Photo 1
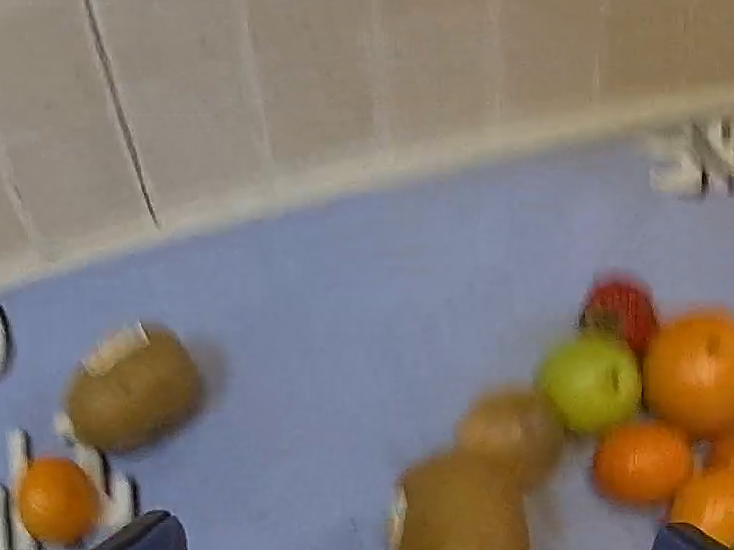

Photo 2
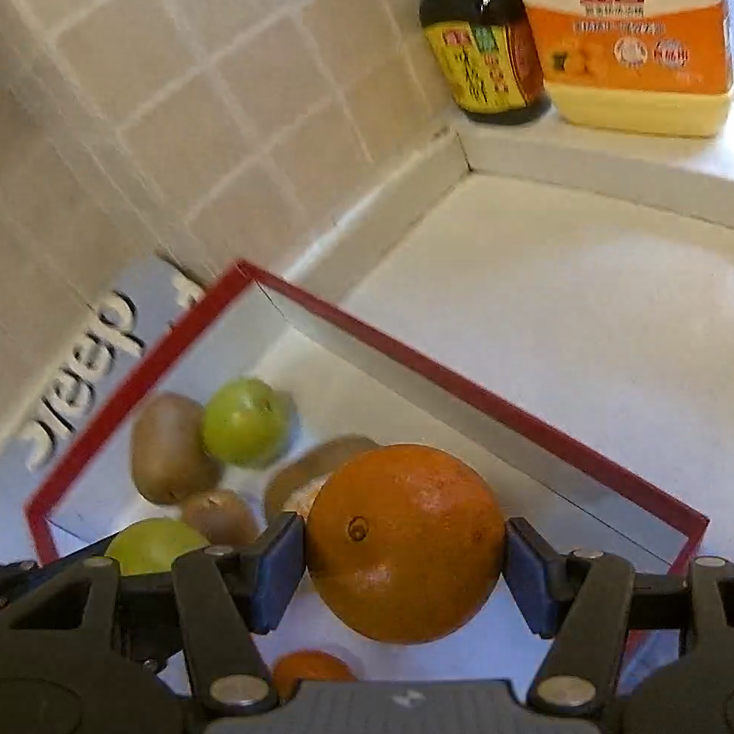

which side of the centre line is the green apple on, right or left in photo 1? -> right
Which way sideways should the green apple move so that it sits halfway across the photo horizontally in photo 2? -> right
